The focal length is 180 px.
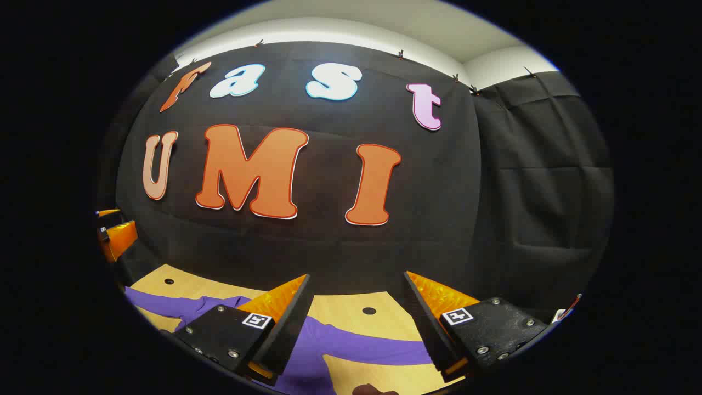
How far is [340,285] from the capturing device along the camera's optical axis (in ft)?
2.06

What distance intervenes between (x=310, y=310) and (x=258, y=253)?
0.970 ft

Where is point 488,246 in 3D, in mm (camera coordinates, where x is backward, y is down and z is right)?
(-581, 216, 597)

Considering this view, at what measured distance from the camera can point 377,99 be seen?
1.694 ft

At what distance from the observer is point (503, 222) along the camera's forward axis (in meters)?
0.54

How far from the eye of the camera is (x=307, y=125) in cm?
47.1

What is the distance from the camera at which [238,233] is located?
47.9 centimetres

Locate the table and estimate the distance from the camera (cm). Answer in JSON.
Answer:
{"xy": [351, 308], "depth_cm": 55.6}

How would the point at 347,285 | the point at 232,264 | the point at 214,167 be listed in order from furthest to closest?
the point at 347,285 > the point at 232,264 > the point at 214,167

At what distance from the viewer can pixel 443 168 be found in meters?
0.62

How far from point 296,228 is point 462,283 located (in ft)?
2.62

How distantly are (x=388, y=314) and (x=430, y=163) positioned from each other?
66.5 cm

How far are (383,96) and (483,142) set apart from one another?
556 millimetres

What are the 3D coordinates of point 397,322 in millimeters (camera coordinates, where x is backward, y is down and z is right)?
(-469, 477, 159)

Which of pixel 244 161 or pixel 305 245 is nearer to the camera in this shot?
pixel 244 161

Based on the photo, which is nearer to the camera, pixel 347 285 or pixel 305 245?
pixel 305 245

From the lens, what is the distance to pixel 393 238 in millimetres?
621

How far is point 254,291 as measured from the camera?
0.55 metres
